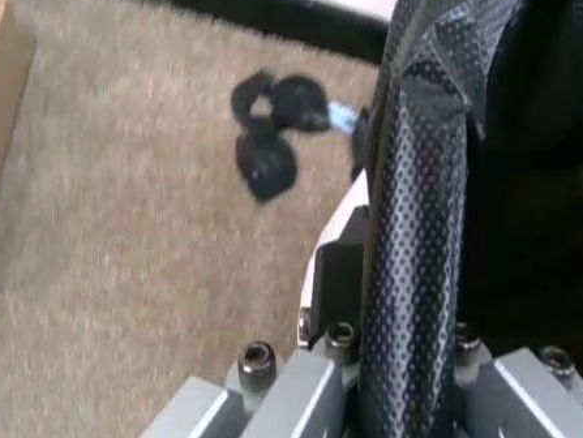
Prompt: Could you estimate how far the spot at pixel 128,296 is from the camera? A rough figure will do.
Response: About 38 centimeters.

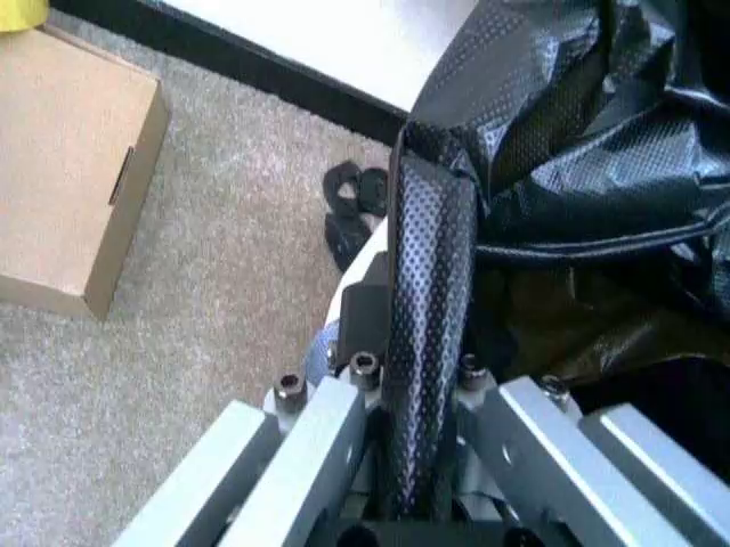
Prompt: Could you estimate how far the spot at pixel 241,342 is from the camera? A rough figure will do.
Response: About 38 centimeters.

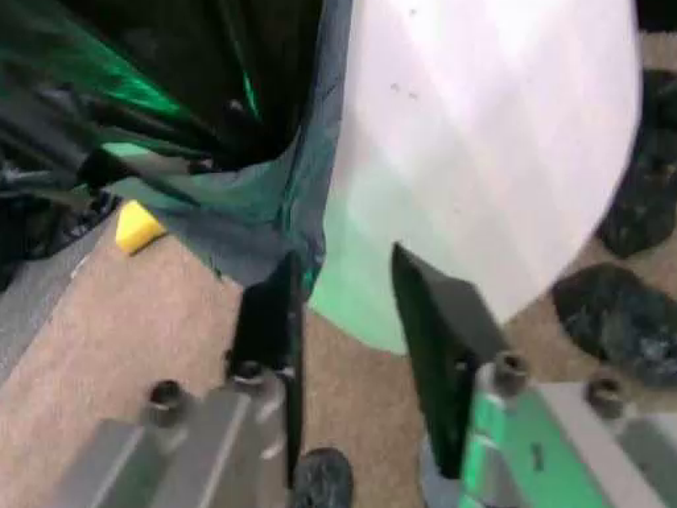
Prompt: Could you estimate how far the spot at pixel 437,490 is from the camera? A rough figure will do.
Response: About 34 centimeters.

